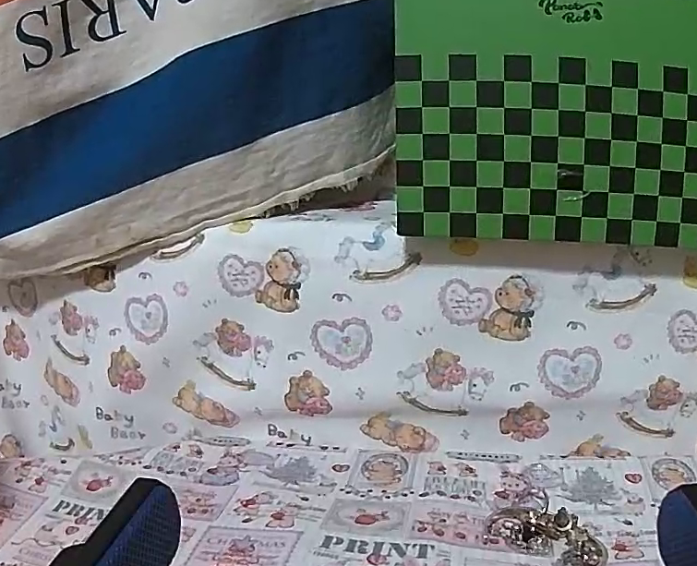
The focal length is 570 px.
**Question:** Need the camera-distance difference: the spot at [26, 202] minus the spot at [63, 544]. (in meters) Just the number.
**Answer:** 0.06

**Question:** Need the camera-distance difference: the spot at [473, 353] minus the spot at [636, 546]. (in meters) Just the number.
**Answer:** 0.08

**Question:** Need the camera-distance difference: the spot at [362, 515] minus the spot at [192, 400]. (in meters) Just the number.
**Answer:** -0.09

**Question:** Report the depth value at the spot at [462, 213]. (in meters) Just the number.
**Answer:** 0.28

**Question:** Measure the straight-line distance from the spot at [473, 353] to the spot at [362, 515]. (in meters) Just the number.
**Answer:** 0.11

